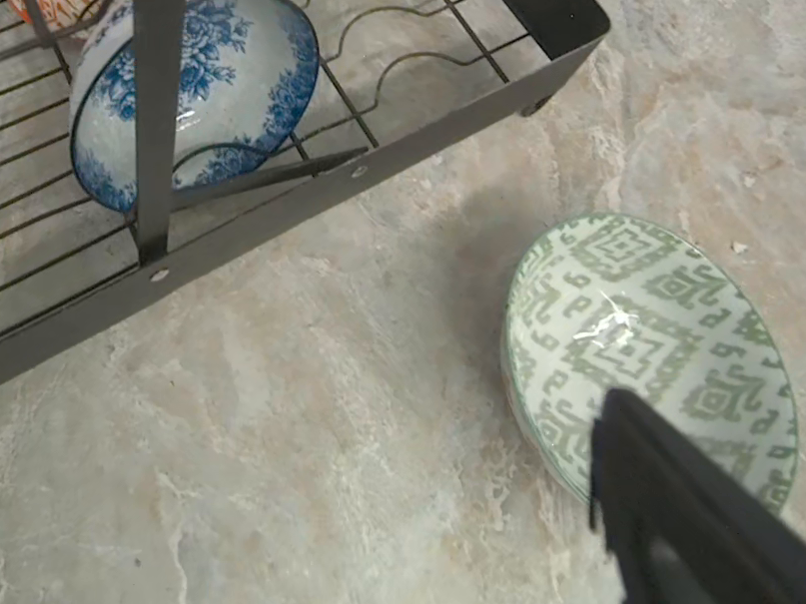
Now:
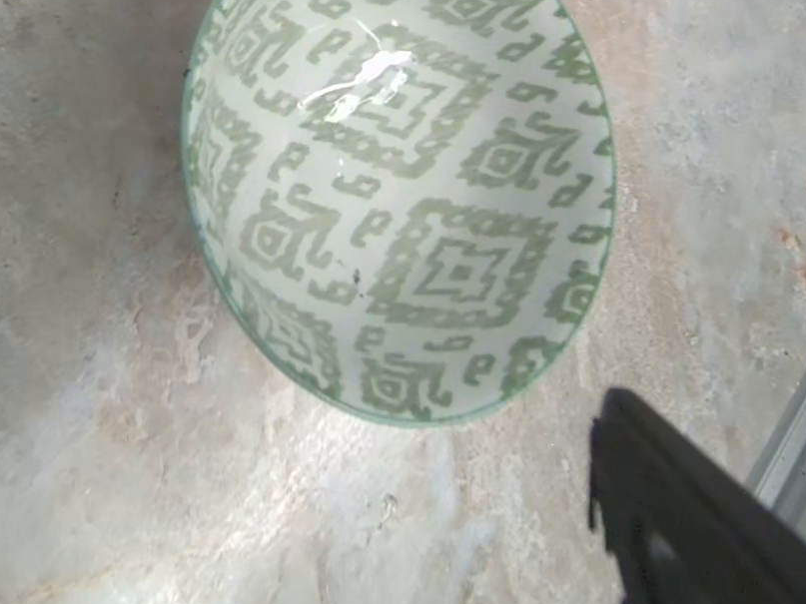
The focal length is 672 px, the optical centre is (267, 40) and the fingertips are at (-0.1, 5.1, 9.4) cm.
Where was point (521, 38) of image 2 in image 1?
[714, 311]
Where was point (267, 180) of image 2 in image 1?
[542, 393]
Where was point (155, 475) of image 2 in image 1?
[478, 591]
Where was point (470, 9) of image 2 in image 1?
[675, 289]
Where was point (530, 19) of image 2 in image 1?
[718, 298]
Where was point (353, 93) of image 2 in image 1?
[596, 340]
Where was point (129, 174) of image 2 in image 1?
[451, 377]
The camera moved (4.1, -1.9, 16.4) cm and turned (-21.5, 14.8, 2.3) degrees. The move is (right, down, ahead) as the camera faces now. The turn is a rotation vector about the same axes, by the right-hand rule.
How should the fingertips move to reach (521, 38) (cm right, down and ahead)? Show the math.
Same point in image 1: (714, 311)
Lens distortion: small, but non-square pixels can throw off triangulation
Estimated depth ≈ 19.4 cm
Right of the camera = (x − centre x) × depth / focal length = (521 − 267) × 19.4 / 672 = 7.3 cm
Down from the camera = (y − centre y) × depth / focal length = (38 − 40) × 19.4 / 672 = -0.1 cm
From the fingertips = (right, down, depth) − fingertips = (7.3, -0.1, 19.4) − (-0.1, 5.1, 9.4) = (7.4, -5.2, 10.0) cm
Between the fingers? no
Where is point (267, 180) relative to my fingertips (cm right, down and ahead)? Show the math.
Same point in image 1: (542, 393)
Lens distortion: small, but non-square pixels can throw off triangulation
Estimated depth ≈ 19.5 cm
Right of the camera ≈ 0.0 cm
Down from the camera ≈ 3.8 cm
From the fingertips = (right, down, depth) − fingertips = (0.0, 3.8, 19.5) − (-0.1, 5.1, 9.4) = (0.1, -1.3, 10.1) cm
Between the fingers? no
